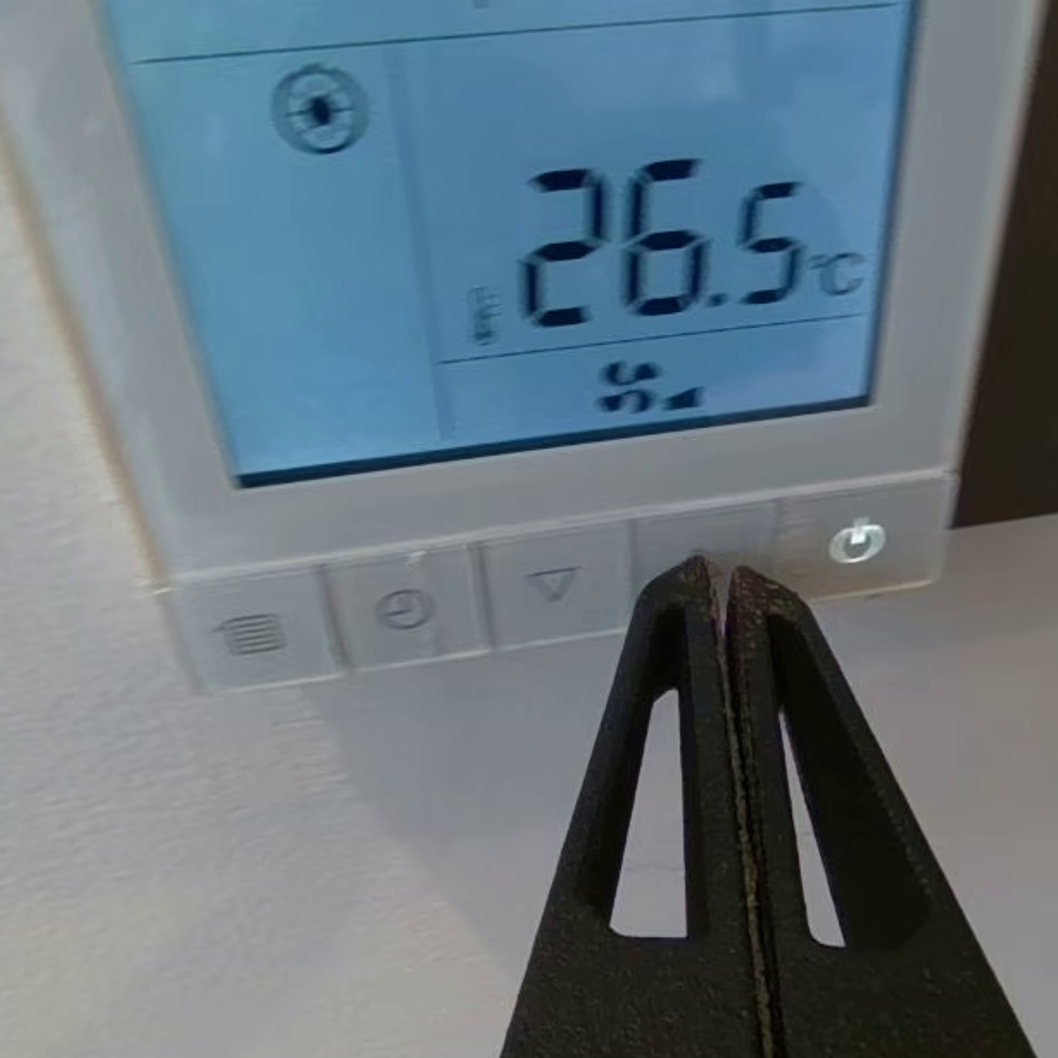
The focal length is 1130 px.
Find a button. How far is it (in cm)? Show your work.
Position in the image: (561, 592)
Edge pixels: (489, 596), (629, 576)
Span in pixels = sqrt((629 - 489)^2 + (596 - 576)^2) = 141 px
Actual span: about 1.6 cm
Distance = focal length * actual span / span in pixels = 1130 * 1.6 / 141 = 12.8 cm
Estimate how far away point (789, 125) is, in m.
0.098
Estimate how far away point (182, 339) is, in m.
0.099
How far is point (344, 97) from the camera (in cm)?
9.0
